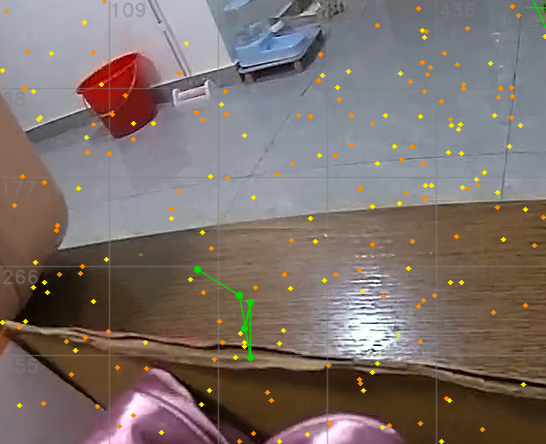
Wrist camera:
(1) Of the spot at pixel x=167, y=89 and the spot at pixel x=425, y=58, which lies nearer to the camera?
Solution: the spot at pixel x=425, y=58
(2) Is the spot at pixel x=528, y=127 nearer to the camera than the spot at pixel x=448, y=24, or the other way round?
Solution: the spot at pixel x=528, y=127
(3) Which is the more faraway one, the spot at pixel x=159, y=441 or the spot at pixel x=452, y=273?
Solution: the spot at pixel x=452, y=273
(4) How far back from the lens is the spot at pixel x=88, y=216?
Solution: 7.4 feet
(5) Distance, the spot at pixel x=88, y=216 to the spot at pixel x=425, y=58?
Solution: 4.6 feet
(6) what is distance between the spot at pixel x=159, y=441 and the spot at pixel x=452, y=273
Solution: 0.5 feet
